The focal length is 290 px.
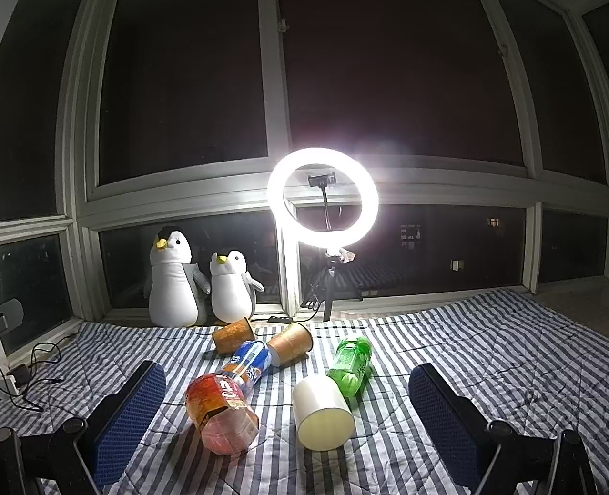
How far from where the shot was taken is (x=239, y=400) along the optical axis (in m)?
0.327

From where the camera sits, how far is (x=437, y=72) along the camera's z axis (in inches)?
31.35

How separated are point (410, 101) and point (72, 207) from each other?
1.161m

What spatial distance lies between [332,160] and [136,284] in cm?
75.5

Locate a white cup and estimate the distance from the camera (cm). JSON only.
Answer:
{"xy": [323, 413], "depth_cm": 30.7}

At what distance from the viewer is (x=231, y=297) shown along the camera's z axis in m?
0.762

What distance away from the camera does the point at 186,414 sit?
384 millimetres

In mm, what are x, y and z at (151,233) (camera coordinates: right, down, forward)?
(-491, -54, 858)

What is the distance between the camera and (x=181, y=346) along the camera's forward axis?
62.8 centimetres

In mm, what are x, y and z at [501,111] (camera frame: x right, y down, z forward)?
(724, -520, 818)

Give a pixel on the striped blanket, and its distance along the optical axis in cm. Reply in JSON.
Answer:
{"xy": [498, 378], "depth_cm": 40.8}

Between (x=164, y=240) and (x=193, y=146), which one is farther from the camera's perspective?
(x=193, y=146)

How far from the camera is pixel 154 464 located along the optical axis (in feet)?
0.875

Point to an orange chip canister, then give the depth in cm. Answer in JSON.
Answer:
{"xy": [222, 417], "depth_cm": 29.4}

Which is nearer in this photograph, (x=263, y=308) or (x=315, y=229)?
(x=315, y=229)

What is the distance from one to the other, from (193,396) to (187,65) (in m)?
0.931

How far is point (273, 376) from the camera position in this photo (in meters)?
0.505

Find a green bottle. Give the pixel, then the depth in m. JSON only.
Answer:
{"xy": [350, 362], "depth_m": 0.439}

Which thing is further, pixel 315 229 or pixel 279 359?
pixel 315 229

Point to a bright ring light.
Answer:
(323, 196)

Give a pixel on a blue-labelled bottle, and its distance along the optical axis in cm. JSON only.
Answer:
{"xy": [251, 361], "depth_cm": 46.2}

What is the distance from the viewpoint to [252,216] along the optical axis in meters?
0.852

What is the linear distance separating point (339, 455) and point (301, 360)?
263 mm
